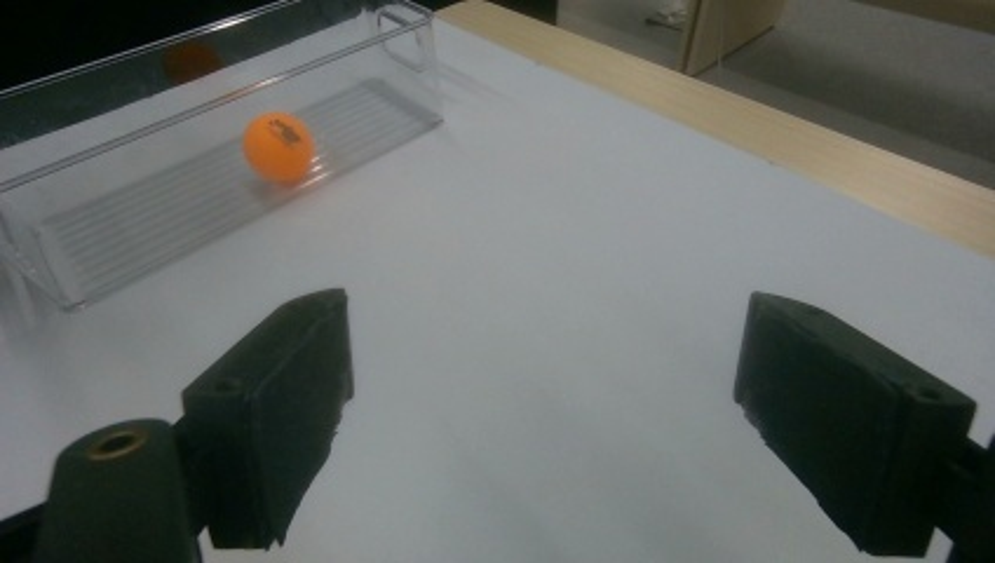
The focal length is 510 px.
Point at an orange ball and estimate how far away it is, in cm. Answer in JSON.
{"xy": [278, 141], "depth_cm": 29.4}
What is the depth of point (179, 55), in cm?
31.3
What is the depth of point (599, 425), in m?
0.21
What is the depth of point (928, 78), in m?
1.63
